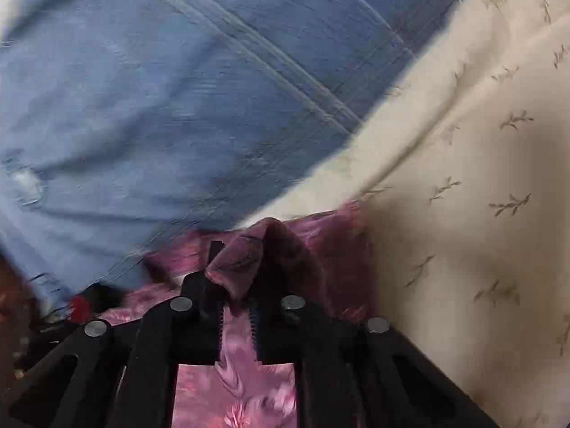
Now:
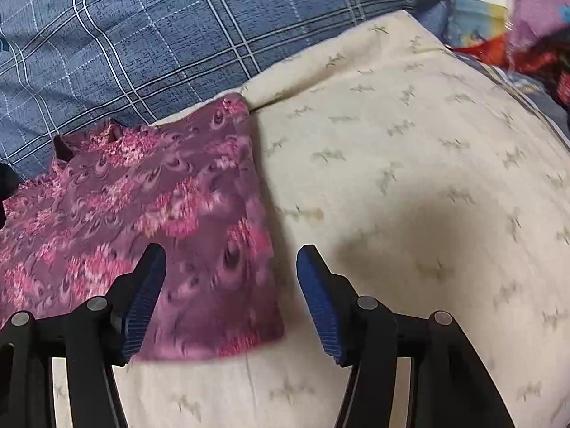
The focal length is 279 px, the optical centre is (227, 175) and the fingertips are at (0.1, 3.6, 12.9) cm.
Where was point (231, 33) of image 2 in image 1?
[302, 86]
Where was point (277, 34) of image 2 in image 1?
[367, 62]
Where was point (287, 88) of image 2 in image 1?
[409, 143]
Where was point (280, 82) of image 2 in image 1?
[397, 137]
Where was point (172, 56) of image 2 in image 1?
[236, 144]
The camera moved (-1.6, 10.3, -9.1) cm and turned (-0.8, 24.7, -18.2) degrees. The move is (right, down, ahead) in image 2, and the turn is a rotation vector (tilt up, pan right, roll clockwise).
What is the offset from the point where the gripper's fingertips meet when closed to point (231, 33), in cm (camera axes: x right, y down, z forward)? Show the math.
In image 1: (302, 86)
Lens distortion: too large to triangulate
Depth by eye: about 29.5 cm
Right of the camera: about 0.4 cm
Down from the camera: about -16.5 cm
Offset = (right, down, depth) - fingertips = (0.4, -16.5, 29.5) - (0.1, 3.6, 12.9) = (0.3, -20.1, 16.6) cm
Between the fingers? no
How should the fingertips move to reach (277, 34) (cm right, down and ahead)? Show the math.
In image 1: (367, 62)
Lens distortion: too large to triangulate
Depth by eye: about 29.2 cm
Right of the camera: about 5.8 cm
Down from the camera: about -16.5 cm
Offset = (right, down, depth) - fingertips = (5.8, -16.5, 29.2) - (0.1, 3.6, 12.9) = (5.7, -20.1, 16.3) cm
Between the fingers? no
